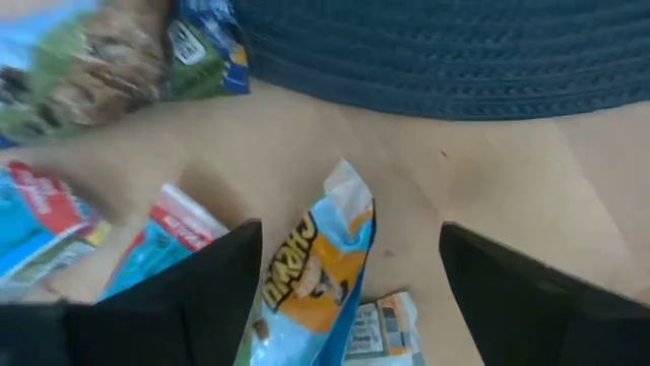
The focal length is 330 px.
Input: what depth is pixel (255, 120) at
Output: 11.2 cm or so.
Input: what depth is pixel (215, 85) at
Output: Looks like 9.1 cm.
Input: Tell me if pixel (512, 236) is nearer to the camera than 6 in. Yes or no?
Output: Yes.
